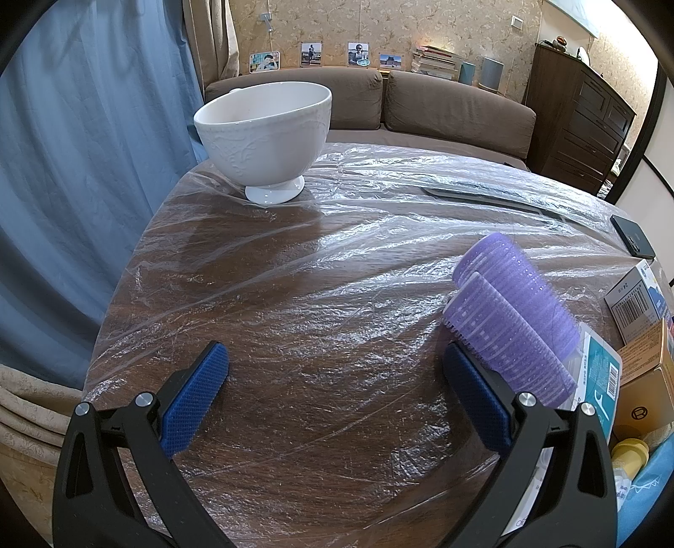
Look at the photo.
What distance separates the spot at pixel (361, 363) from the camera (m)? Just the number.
0.108
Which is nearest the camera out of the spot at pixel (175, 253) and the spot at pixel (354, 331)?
spot at pixel (354, 331)
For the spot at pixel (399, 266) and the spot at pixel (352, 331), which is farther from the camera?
spot at pixel (399, 266)
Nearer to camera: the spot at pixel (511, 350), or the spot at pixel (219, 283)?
spot at pixel (511, 350)
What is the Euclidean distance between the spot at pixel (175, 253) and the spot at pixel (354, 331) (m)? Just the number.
0.122
